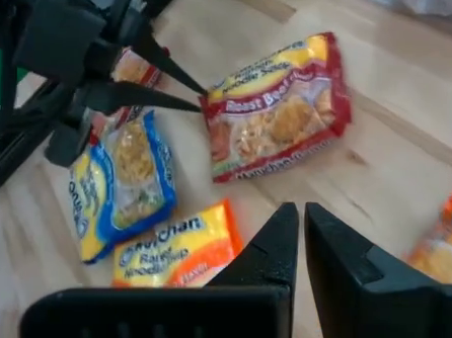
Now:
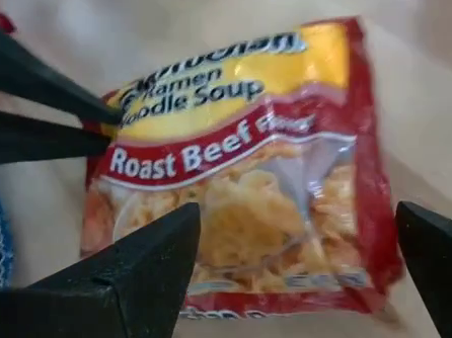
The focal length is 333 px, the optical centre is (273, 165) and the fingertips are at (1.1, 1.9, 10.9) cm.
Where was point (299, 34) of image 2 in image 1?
[304, 41]
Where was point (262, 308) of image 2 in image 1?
[298, 149]
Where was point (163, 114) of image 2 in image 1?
[248, 82]
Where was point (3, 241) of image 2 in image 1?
[171, 163]
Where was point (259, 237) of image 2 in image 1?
[296, 118]
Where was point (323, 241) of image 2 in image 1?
[319, 113]
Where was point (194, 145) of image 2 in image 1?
[266, 92]
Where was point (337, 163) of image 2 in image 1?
[324, 88]
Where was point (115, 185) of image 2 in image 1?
[230, 116]
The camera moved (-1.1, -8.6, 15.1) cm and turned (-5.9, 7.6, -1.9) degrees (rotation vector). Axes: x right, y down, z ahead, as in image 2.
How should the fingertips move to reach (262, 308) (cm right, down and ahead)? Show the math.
Same point in image 1: (298, 149)
Lens distortion: small
With the camera's turn undone = (298, 149) rotated by (5.9, -7.6, 1.9) degrees = (255, 114)
Disparity in y = 114 − 308 = -194 px
Pixels from centre = 114 − 165 = -51 px
Depth = (focal length × move down − pixels from centre × move ahead) ÷ disparity = (333 × (-8.6) − (-51) × 15.1) ÷ (-194) = (-2863.8 − (-770.1)) ÷ (-194) = -2093.7 ÷ (-194) = 10.8 cm
Right of the camera = (x − centre x) × depth ÷ focal length = (262 − 273) × 10.8 ÷ 333 = -0.4 cm
Down from the camera = (y − centre y) × depth ÷ focal length = (308 − 165) × 10.8 ÷ 333 = 4.6 cm
From the fingertips = (right, down, depth) − fingertips = (-0.4, 4.6, 10.8) − (1.1, 1.9, 10.9) = (-1.5, 2.7, -0.1) cm
If I closed now, would that point be between the fingertips? no
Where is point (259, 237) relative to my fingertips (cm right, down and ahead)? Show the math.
Same point in image 1: (296, 118)
Lens distortion: small
With the camera's turn undone = (296, 118) rotated by (5.9, -7.6, 1.9) degrees = (254, 82)
Disparity in y = 82 − 237 = -155 px
Pixels from centre = 82 − 165 = -83 px
Depth = (focal length × move down − pixels from centre × move ahead) ÷ disparity = (333 × (-8.6) − (-83) × 15.1) ÷ (-155) = (-2863.8 − (-1253.3)) ÷ (-155) = -1610.5 ÷ (-155) = 10.4 cm
Right of the camera = (x − centre x) × depth ÷ focal length = (259 − 273) × 10.4 ÷ 333 = -0.4 cm
Down from the camera = (y − centre y) × depth ÷ focal length = (237 − 165) × 10.4 ÷ 333 = 2.2 cm
From the fingertips = (right, down, depth) − fingertips = (-0.4, 2.2, 10.4) − (1.1, 1.9, 10.9) = (-1.5, 0.3, -0.5) cm
If I closed now, would that point be between the fingertips? yes
